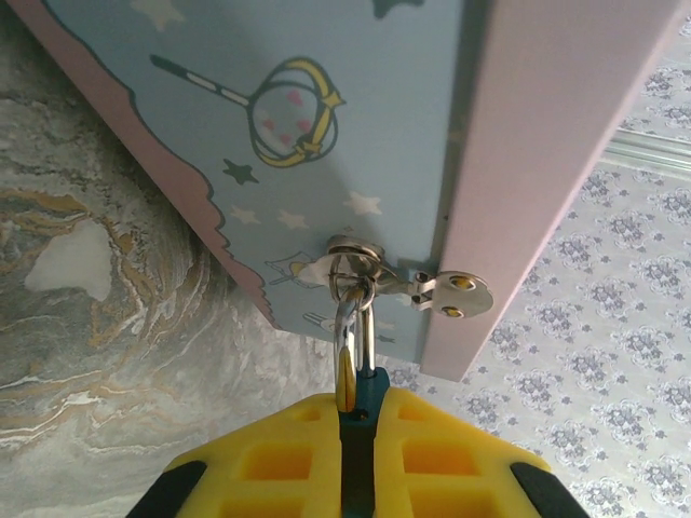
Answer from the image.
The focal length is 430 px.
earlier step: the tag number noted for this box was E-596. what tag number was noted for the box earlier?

the tag number noted was E-596.

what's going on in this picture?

a yellow gripper is holding a teal padlock by a metal clasp on a pink and light blue box with cartoon drawings, with marbled and floral patterned surfaces around it.

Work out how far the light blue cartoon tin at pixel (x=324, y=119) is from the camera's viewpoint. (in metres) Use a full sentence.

The distance between the camera and the light blue cartoon tin at pixel (x=324, y=119) comes out to 0.056 m.

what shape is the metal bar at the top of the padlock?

it's a narrow u-shaped loop.

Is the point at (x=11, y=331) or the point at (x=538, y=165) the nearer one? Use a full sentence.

For the point at (x=11, y=331) versus the point at (x=538, y=165), closer to the camera is the point at (x=538, y=165).

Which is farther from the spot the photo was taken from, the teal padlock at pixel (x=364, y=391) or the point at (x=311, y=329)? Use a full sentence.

Of the teal padlock at pixel (x=364, y=391) and the point at (x=311, y=329), the more remote from the camera is the point at (x=311, y=329).

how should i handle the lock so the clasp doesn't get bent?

hold the lock by its body and ease the shackle through the clasp gently without yanking it.

